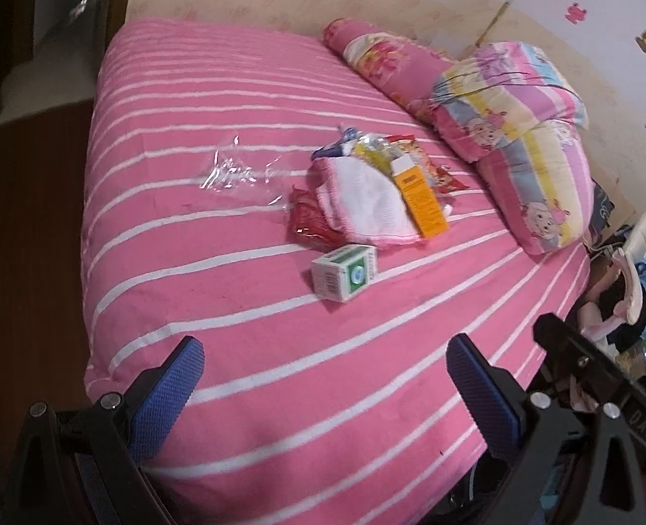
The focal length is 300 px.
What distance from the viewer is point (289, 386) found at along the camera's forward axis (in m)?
0.26

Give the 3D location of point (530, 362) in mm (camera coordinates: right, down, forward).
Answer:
(395, 194, 444)

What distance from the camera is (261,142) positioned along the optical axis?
446mm

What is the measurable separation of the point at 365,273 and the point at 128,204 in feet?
0.97

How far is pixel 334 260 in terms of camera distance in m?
0.31

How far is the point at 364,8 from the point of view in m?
1.28

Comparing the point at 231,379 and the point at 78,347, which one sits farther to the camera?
the point at 78,347

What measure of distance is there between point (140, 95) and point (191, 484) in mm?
590

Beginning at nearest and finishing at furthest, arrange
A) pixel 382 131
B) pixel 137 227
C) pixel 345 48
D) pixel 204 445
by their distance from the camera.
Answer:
pixel 204 445
pixel 137 227
pixel 382 131
pixel 345 48

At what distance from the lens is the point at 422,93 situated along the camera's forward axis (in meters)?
0.76

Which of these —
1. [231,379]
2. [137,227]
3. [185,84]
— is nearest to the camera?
[231,379]

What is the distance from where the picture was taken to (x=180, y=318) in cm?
25.5

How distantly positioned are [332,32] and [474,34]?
1333mm

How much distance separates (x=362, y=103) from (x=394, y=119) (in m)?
0.10

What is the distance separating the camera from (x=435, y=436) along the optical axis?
0.963 feet

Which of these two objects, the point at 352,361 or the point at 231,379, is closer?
the point at 231,379

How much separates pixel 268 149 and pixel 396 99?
2.007 ft

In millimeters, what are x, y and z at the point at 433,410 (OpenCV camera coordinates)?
(131, 177, 308)

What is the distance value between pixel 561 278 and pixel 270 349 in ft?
2.82

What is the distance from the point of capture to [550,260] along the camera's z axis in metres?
0.70

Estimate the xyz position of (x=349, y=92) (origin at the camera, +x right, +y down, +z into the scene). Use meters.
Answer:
(0.076, -0.477, 0.739)

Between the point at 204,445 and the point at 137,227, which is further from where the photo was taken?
the point at 137,227

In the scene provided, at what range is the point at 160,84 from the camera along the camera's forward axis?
44.6cm
